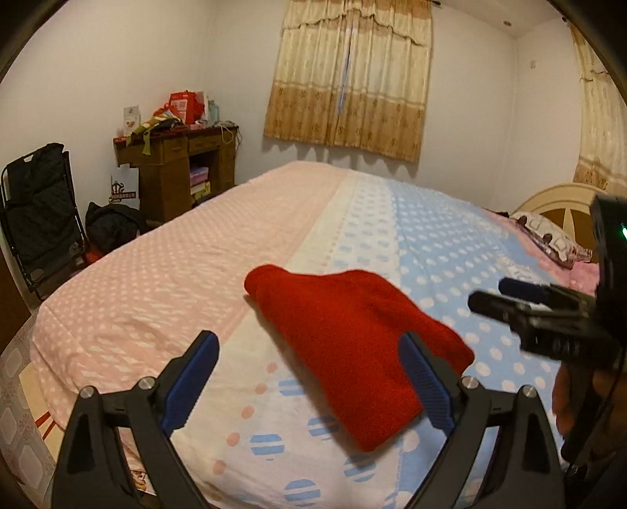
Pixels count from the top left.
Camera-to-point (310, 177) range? 104 centimeters.
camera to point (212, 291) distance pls 33 centimeters.
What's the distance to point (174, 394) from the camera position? 7 centimeters.
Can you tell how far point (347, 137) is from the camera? 194 centimeters.
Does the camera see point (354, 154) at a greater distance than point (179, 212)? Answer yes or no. Yes.
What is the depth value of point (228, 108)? 203 centimeters.
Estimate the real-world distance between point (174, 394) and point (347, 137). 228 centimeters.
